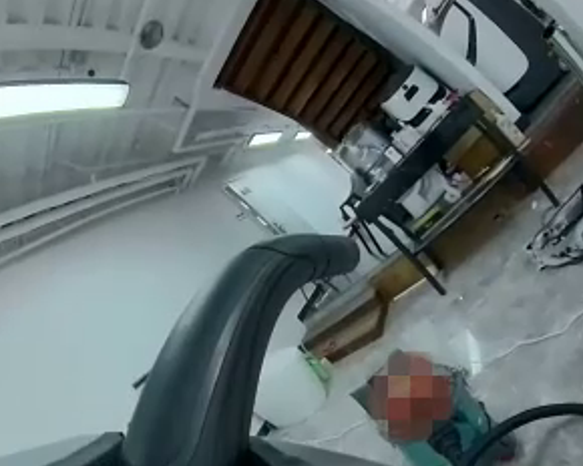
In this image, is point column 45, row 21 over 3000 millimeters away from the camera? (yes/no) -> no
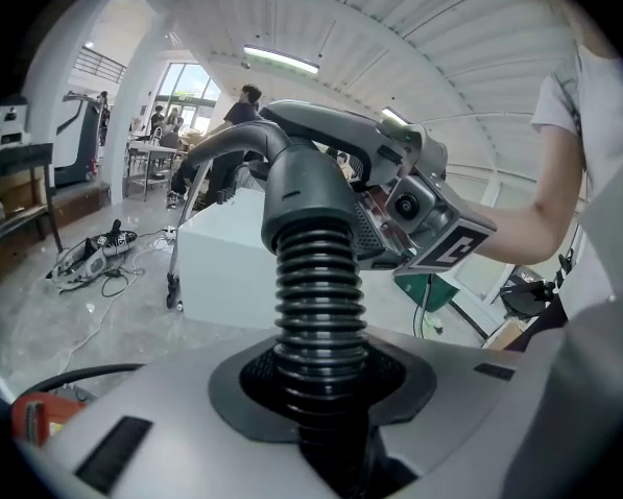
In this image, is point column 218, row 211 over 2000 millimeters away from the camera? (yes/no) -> no
